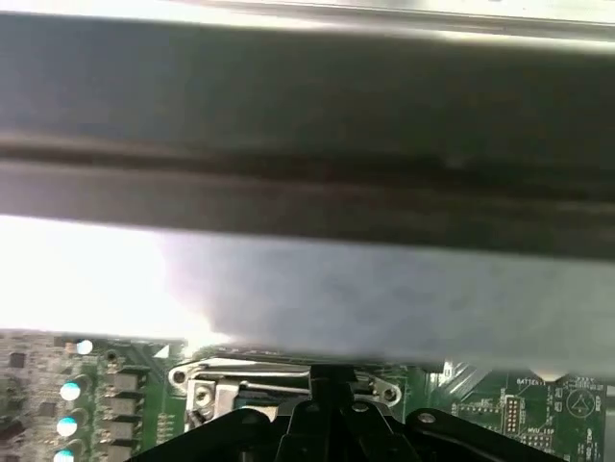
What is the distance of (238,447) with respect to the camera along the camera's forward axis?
90 mm

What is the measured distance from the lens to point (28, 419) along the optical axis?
17.2 centimetres

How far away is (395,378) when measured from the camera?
16.9 cm

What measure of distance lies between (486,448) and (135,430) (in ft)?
0.48

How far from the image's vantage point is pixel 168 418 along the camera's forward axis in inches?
6.75

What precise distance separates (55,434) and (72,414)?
0.049ft

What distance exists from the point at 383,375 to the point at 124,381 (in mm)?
114

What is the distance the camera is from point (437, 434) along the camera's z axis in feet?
0.32

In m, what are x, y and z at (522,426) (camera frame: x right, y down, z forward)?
(0.097, 0.086, 0.170)

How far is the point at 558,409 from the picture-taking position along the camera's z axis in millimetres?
170

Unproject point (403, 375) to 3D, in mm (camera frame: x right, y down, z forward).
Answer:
(44, 62, 170)

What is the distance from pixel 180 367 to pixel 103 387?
0.04m

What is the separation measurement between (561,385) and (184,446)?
6.55 inches

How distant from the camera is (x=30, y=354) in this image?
6.83 inches

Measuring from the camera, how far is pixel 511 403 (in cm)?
17.0

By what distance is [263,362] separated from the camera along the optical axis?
16.9 cm

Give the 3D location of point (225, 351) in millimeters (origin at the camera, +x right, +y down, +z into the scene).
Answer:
(-36, 51, 170)

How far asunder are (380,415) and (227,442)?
0.04m
